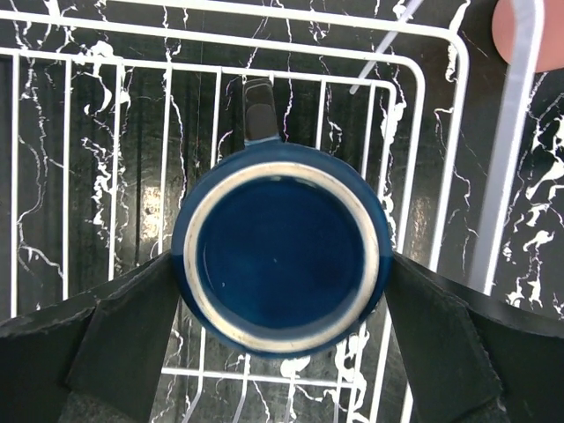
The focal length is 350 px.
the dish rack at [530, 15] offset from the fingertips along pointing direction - 3.8 cm.
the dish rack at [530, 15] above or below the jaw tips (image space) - Above.
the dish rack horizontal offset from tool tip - Right by 8.0 cm.
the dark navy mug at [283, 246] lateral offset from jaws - Right by 0.1 cm.
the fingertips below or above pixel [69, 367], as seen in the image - Above.
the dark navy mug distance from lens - 12.7 cm.
